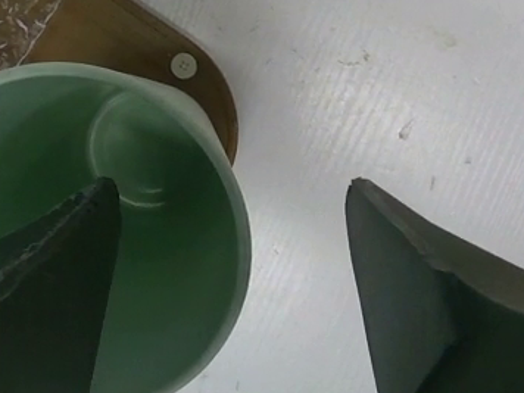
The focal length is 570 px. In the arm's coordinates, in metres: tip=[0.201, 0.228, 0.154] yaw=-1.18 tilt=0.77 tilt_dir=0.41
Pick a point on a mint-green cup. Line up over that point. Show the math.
Mint-green cup: pixel (25, 136)
Going straight down, the gripper lands at: (233, 192)
Offset right in the picture ≈ -0.069 m
Offset up in the picture ≈ 0.009 m
Picture right, in the arm's axes = (cos(yaw), sin(yaw)) = (cos(-1.18), sin(-1.18)) = (0.381, -0.925)
Picture up, in the arm's axes = (-sin(yaw), cos(yaw)) = (0.925, 0.381)
Move = offset right × picture right + offset up × picture up = -0.069 × (0.381, -0.925) + 0.009 × (0.925, 0.381) = (-0.018, 0.067) m
Goal = tip + move = (0.201, 0.228) + (-0.018, 0.067) = (0.183, 0.295) m
Distance to move = √((-0.018)² + 0.067²) = 0.069 m
Already lined up (within 0.02 m)? 0.069 ≥ 0.02, so no
